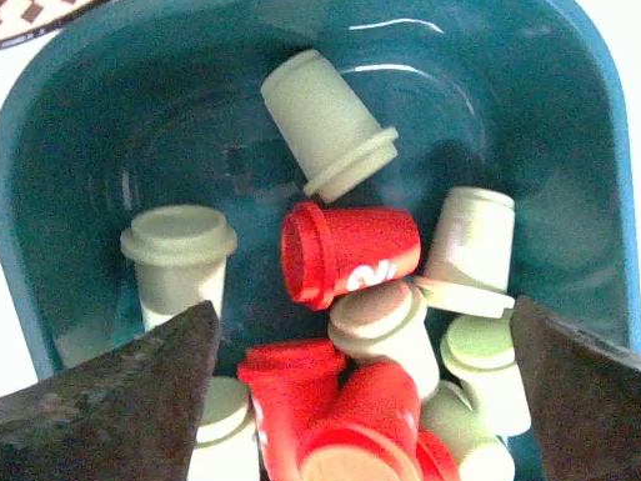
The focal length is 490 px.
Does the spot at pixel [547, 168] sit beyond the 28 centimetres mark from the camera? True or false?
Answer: false
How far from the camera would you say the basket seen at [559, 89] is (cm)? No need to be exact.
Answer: 14 centimetres
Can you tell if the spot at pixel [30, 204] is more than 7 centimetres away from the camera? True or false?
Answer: true
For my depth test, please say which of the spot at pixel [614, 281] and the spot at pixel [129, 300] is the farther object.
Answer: the spot at pixel [129, 300]
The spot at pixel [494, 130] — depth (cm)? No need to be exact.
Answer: 18 centimetres
